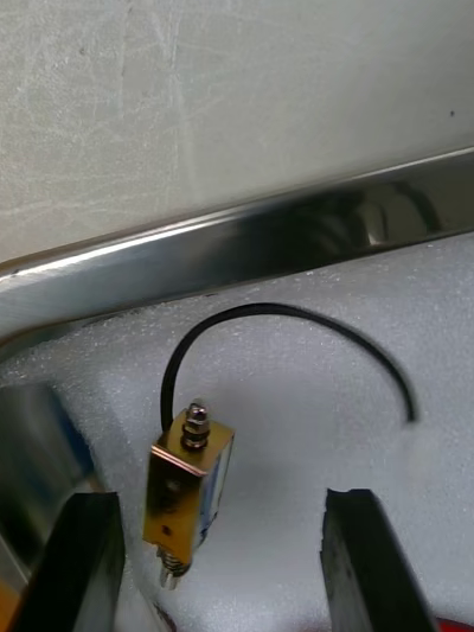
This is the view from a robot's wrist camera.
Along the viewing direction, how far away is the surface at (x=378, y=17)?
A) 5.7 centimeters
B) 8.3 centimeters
B

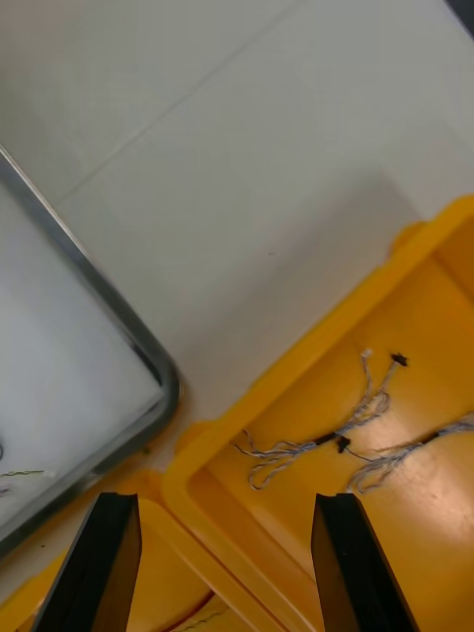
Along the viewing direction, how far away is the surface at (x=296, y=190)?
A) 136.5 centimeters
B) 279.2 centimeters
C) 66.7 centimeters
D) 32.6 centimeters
D

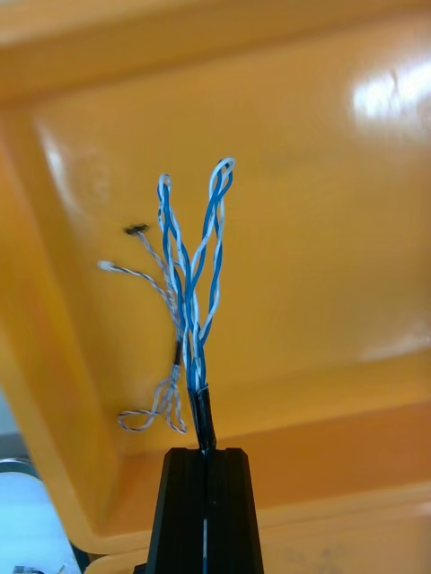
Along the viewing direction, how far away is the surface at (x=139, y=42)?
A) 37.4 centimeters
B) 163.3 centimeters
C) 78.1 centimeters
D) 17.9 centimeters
D

